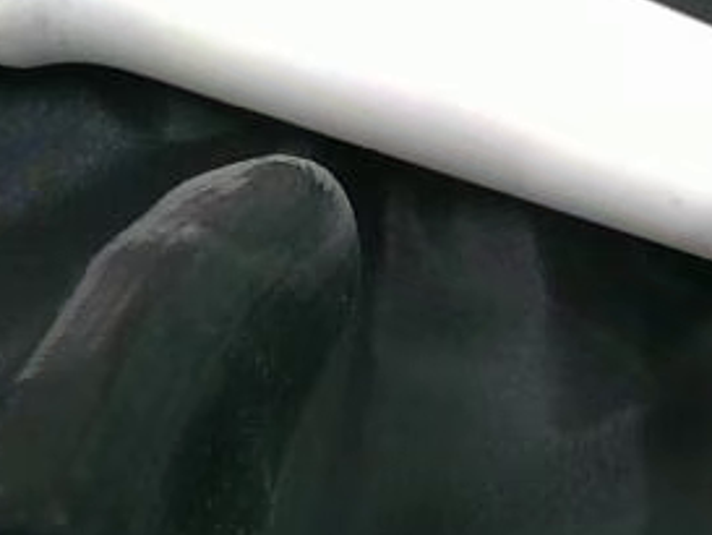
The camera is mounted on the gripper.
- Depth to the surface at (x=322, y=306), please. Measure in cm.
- 9.3 cm.
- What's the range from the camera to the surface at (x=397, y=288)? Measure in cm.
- The camera is 15.2 cm from the surface at (x=397, y=288).
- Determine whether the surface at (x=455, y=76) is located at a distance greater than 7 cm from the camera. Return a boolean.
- true
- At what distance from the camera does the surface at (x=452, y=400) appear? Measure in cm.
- The depth is 14.7 cm.
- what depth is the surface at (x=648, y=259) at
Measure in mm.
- Close to 164 mm.
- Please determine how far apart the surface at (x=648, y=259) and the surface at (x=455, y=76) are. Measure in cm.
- roughly 5.0 cm
